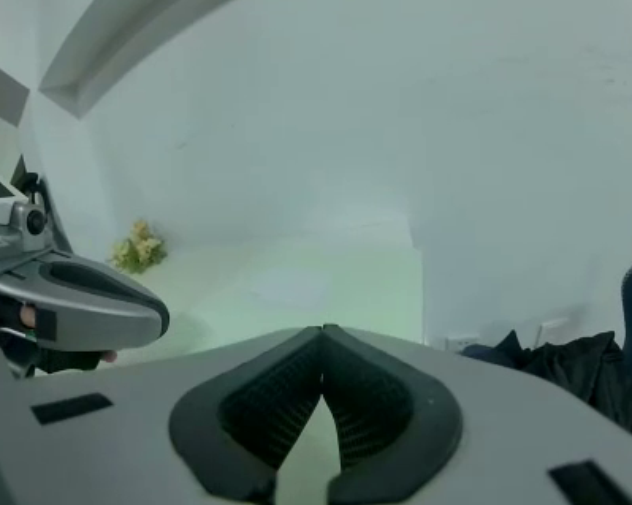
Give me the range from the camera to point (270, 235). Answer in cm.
59.9 cm

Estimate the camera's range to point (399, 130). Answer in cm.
39.7 cm

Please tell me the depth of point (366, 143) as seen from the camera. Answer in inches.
16.8 in

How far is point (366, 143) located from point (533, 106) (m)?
0.336 m

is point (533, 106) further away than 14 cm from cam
yes

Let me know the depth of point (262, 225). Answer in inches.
23.3 in

